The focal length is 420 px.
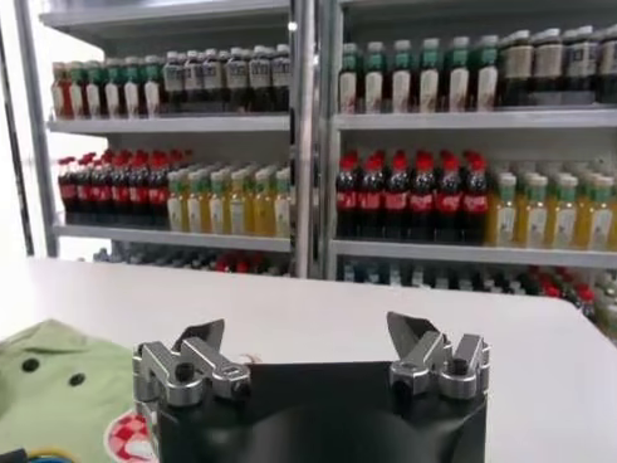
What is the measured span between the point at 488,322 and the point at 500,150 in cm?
101.8

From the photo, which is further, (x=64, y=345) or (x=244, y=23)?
(x=244, y=23)

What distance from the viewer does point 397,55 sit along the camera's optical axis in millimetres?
1150

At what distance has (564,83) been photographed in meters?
1.08

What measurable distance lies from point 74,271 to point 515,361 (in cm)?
72.2

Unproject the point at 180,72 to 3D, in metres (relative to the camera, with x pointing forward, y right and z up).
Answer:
(1.285, -0.399, 0.493)

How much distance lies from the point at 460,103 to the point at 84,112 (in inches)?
47.32

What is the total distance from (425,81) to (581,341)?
32.78 inches

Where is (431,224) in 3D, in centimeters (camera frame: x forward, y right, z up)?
(118.5, 34.7, 1.9)

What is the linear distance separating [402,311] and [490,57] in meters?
0.84

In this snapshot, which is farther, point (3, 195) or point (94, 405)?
point (3, 195)

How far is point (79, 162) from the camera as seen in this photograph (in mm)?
1438

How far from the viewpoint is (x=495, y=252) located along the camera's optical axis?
1.12 metres

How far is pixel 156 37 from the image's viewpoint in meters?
1.54

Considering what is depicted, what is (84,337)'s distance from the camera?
19.63 inches

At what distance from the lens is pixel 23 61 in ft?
4.72

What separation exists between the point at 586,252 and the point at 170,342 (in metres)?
1.06

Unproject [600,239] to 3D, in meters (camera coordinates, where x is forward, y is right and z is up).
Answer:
(1.080, 0.747, -0.021)

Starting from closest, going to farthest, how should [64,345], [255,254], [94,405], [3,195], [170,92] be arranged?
[94,405] → [64,345] → [170,92] → [255,254] → [3,195]

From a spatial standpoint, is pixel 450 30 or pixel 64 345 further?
pixel 450 30

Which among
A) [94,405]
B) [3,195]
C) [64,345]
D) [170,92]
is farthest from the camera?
[3,195]

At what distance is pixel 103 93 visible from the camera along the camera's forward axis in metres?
1.37

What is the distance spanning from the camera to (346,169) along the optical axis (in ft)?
3.93
